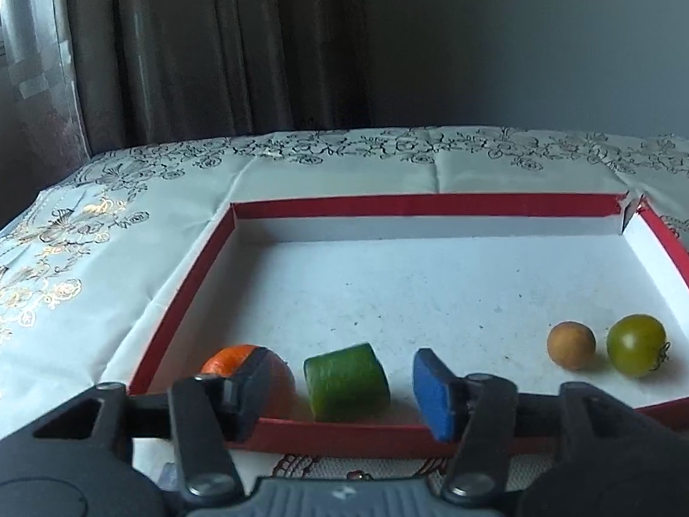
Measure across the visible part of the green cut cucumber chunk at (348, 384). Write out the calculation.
True size ≈ 3.5 cm
Edges: (308, 395), (385, 375)
Apparent size = √((385 − 308)² + (395 − 375)²) = 80 px
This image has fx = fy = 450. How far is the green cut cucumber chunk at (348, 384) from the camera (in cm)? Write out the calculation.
Depth = focal length × true size / apparent size = 450 × 3.5 / 80 = 19.7 cm
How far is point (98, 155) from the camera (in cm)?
60.1
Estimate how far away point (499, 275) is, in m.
0.283
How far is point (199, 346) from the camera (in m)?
0.244
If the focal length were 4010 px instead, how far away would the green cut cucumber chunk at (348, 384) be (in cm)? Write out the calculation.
Depth = focal length × true size / apparent size = 4010 × 3.5 / 80 = 175.4 cm
